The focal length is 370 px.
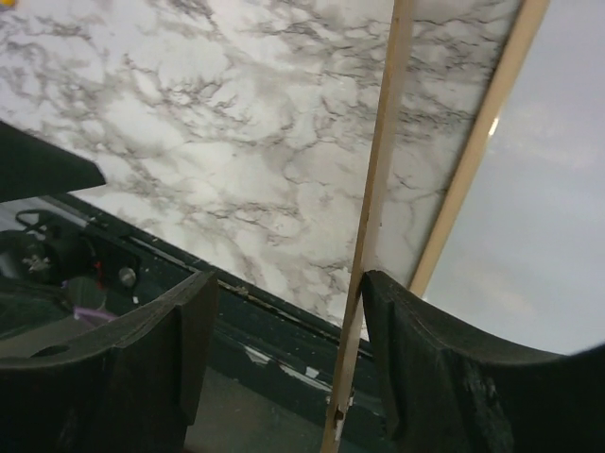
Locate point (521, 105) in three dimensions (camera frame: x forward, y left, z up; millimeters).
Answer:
(346, -204, 116)

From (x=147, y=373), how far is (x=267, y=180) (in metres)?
0.377

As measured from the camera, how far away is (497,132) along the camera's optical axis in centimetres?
35.7

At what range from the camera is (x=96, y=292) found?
1.908ft

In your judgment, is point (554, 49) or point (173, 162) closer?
point (554, 49)

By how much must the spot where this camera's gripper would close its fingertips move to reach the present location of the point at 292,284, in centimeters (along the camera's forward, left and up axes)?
(31.6, 1.0, -5.0)

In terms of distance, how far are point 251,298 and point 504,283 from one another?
0.301m

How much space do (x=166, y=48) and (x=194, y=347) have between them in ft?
1.484

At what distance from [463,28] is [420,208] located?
17.7cm

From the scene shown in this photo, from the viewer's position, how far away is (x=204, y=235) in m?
0.494

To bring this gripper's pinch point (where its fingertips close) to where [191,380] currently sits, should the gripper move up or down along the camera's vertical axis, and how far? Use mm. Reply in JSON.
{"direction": "down", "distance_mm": 26}

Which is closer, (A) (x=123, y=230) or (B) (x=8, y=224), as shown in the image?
(A) (x=123, y=230)

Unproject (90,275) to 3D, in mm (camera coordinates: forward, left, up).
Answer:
(566, 331, -72)

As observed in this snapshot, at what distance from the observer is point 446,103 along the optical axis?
1.203 feet

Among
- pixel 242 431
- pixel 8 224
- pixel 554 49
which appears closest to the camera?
pixel 554 49

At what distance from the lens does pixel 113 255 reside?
548 mm

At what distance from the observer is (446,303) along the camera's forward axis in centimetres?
40.7

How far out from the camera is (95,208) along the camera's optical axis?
552mm

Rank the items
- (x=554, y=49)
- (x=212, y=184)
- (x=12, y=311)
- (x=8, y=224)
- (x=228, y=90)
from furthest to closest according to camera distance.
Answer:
(x=8, y=224) → (x=212, y=184) → (x=228, y=90) → (x=554, y=49) → (x=12, y=311)

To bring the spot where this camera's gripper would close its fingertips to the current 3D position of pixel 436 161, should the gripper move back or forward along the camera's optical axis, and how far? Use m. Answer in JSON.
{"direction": "forward", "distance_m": 0.232}

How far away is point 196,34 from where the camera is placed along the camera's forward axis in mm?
440

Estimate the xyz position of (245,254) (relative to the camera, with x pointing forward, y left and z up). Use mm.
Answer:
(479, 77, -33)

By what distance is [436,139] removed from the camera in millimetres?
377

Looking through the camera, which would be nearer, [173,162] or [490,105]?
[490,105]

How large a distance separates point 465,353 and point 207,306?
9.1 cm

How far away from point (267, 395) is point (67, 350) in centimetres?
48.6

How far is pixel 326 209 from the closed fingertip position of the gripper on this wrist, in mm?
286
